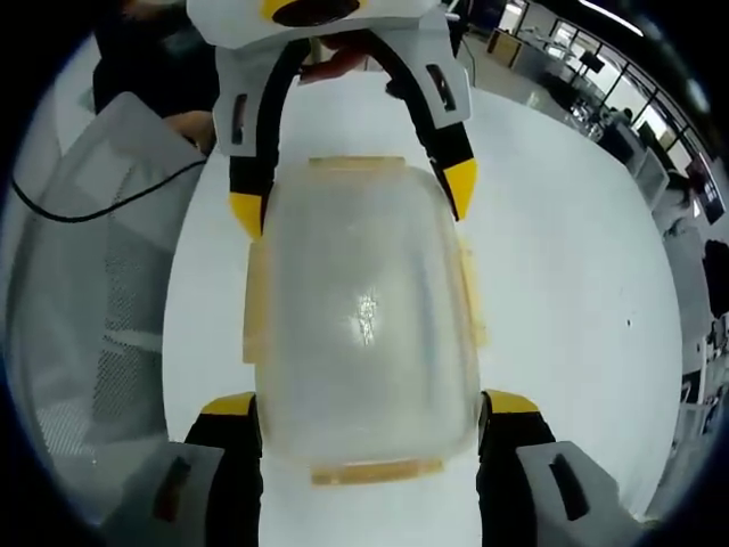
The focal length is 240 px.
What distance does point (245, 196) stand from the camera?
12.1 centimetres

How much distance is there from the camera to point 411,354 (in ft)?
0.448

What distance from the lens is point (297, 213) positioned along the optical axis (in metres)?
0.149

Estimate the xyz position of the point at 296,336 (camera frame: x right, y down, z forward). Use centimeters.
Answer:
(-4.1, 3.2, 13.1)

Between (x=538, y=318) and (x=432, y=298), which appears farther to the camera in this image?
(x=538, y=318)

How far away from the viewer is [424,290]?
149mm

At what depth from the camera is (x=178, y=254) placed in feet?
0.625

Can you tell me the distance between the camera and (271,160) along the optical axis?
0.369ft

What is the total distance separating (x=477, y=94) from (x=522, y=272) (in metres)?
0.400

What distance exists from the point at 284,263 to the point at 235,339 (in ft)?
0.285

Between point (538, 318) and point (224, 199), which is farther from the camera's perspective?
point (224, 199)

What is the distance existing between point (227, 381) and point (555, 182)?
481 mm

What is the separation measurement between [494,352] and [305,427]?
160 mm

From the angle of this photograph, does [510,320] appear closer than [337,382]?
No

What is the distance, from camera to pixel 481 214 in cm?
22.7

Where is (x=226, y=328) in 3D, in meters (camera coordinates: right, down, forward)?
(-0.118, 0.040, 0.173)

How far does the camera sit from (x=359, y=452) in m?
0.113

